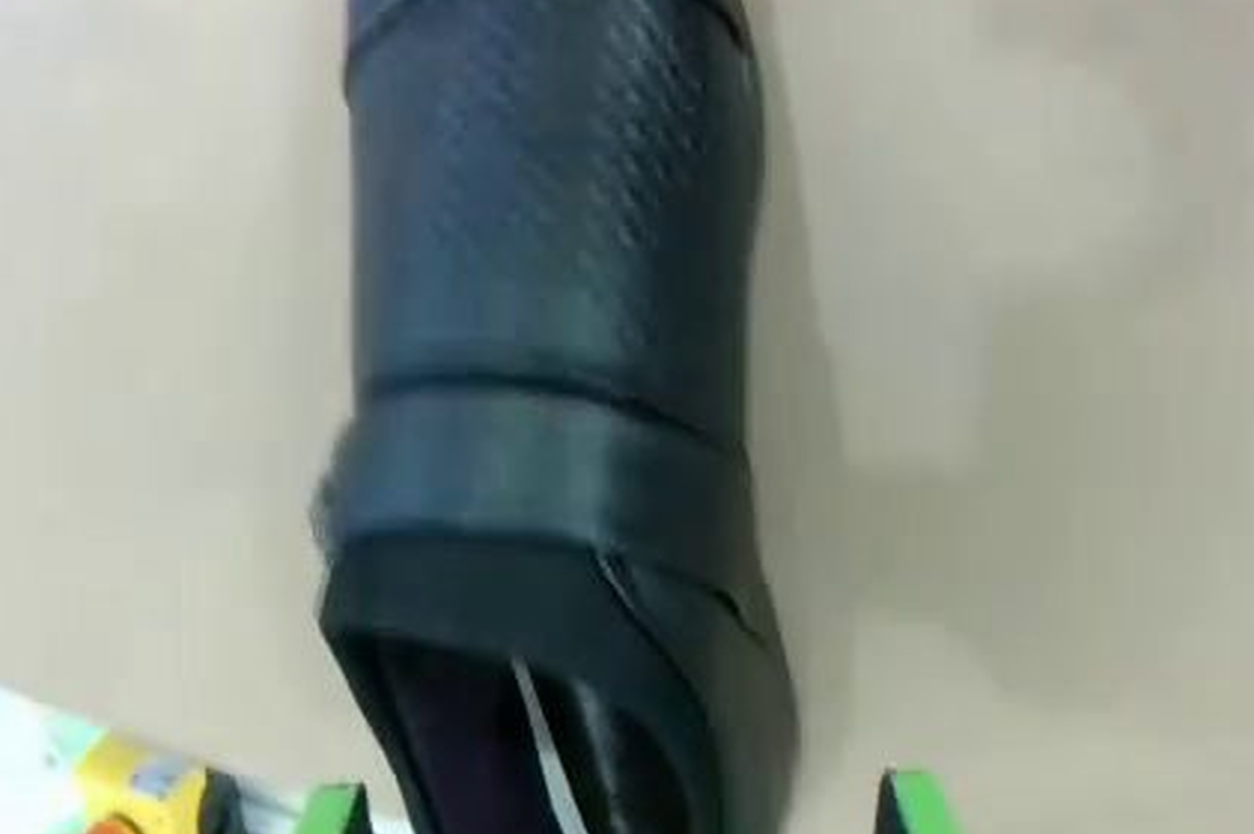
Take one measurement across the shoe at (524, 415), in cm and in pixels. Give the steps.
Actual size ~ 6.8 cm
Opposite edges: (351, 425), (744, 404)
Apparent size = sqrt((744 - 351)**2 + (425 - 404)**2) = 394 px
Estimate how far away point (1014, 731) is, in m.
0.244
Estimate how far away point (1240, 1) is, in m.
0.167
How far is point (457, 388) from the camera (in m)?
0.168
